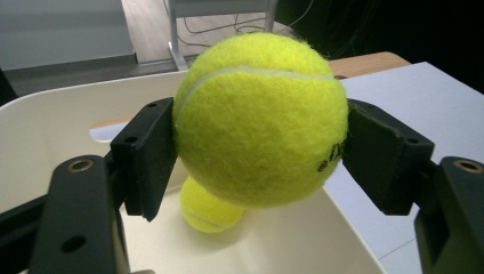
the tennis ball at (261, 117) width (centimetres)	6.7
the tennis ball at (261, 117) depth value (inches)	3.2
